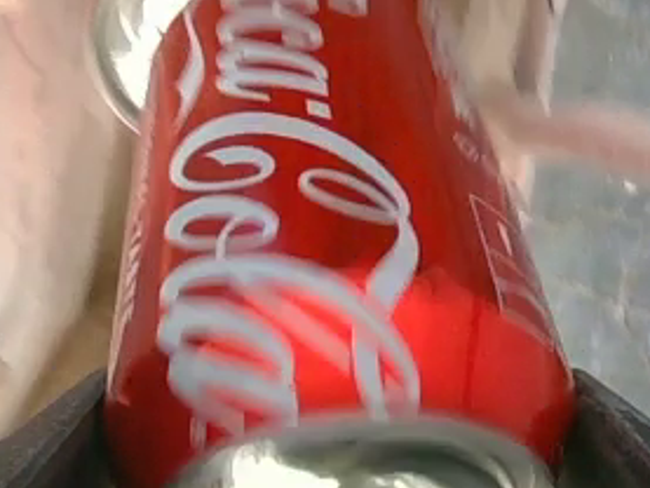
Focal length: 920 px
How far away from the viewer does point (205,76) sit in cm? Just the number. 14.6
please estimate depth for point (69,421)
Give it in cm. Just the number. 11.8
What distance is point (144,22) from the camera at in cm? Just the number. 22.7
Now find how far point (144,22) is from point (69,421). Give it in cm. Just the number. 13.3
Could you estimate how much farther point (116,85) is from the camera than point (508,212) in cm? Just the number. 10.2
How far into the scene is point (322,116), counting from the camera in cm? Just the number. 13.1
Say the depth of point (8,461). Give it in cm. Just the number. 10.4
